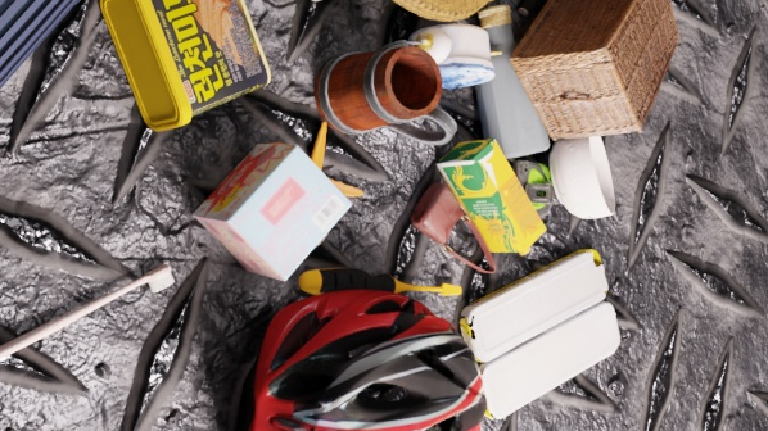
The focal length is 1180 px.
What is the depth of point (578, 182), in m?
1.26
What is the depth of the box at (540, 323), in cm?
127.4
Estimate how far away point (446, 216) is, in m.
1.21
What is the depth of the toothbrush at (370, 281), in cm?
115.5
